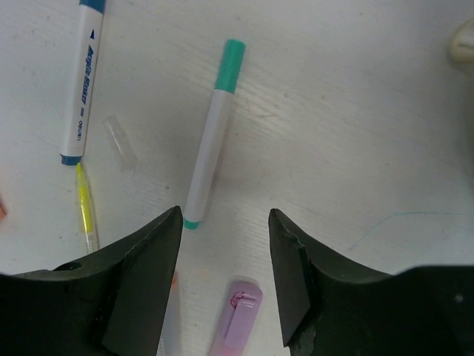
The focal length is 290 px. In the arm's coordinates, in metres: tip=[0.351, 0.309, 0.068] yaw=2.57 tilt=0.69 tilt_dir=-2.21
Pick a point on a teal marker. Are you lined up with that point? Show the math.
Teal marker: pixel (232, 57)
Spot straight below the gripper: (224, 192)
Offset right in the picture ~ 0.006 m
Offset up in the picture ~ 0.085 m
Picture right, in the arm's axes = (cos(yaw), sin(yaw)) = (cos(2.57), sin(2.57)) = (-0.841, 0.541)
Picture up, in the arm's axes = (-sin(yaw), cos(yaw)) = (-0.541, -0.841)
Move = offset right * picture right + offset up * picture up = 0.006 * (-0.841, 0.541) + 0.085 * (-0.541, -0.841) = (-0.051, -0.068) m
New position = tip + move = (0.351, 0.309) + (-0.051, -0.068) = (0.300, 0.241) m
Distance to move = sqrt((-0.051)**2 + (-0.068)**2) = 0.085 m
Lined up (within 0.02 m)? 0.085 >= 0.02, so no
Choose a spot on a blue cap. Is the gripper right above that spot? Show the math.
Blue cap: pixel (67, 159)
Spot straight below the gripper: (224, 192)
Offset right in the picture ~ -0.097 m
Offset up in the picture ~ 0.023 m
Picture right, in the arm's axes = (cos(yaw), sin(yaw)) = (cos(2.57), sin(2.57)) = (-0.841, 0.541)
Picture up, in the arm's axes = (-sin(yaw), cos(yaw)) = (-0.541, -0.841)
Move = offset right * picture right + offset up * picture up = -0.097 * (-0.841, 0.541) + 0.023 * (-0.541, -0.841) = (0.069, -0.072) m
New position = tip + move = (0.351, 0.309) + (0.069, -0.072) = (0.420, 0.237) m
Distance to move = sqrt(0.069**2 + (-0.072)**2) = 0.100 m
Lined up (within 0.02 m)? 0.100 >= 0.02, so no
